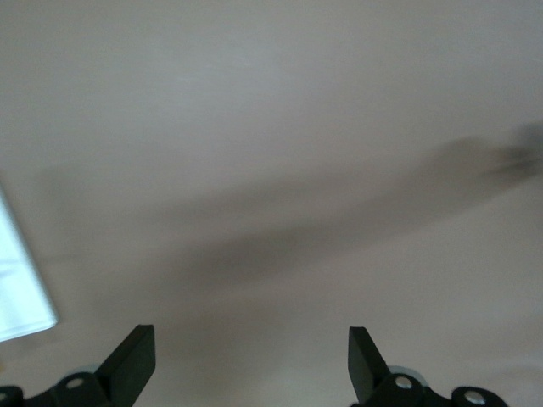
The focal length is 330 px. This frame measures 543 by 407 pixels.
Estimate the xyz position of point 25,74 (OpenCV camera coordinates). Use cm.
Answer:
(-30.6, -16.4, 40.1)

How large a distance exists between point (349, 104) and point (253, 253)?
0.838 feet

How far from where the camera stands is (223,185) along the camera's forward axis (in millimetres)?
464

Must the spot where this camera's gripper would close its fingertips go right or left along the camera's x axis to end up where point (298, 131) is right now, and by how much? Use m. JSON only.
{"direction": "right", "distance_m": 0.044}

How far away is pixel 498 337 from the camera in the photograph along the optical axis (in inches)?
23.33

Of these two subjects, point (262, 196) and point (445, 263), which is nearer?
point (262, 196)

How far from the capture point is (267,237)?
1.613 ft

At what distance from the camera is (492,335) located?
59.0 cm

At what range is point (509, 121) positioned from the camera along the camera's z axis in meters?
0.492

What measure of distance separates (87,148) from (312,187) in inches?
12.21

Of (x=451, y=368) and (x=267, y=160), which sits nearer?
(x=267, y=160)

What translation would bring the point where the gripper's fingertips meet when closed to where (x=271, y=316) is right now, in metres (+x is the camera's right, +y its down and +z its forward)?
(0.005, 0.113, 0.361)

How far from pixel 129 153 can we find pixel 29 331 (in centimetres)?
30.5

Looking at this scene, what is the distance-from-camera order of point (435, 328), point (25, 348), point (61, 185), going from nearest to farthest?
1. point (61, 185)
2. point (25, 348)
3. point (435, 328)

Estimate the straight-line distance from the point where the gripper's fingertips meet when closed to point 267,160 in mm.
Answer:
326

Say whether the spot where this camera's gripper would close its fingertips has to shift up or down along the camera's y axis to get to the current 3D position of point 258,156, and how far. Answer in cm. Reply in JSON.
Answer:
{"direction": "up", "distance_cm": 13.3}

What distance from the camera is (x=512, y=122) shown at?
49.3 cm

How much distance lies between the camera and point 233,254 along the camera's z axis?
492 mm

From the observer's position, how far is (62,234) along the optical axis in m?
0.453

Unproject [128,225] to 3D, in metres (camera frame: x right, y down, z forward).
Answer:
(-0.205, 0.025, 0.461)

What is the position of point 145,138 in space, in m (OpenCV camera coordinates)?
(-0.171, -0.092, 0.437)

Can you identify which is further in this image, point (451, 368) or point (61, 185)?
point (451, 368)

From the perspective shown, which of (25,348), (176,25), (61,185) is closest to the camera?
(176,25)

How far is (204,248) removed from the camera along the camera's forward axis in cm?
48.4

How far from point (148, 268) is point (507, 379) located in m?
0.685

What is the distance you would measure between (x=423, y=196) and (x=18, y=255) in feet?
1.943

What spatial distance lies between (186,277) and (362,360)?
40.6 cm
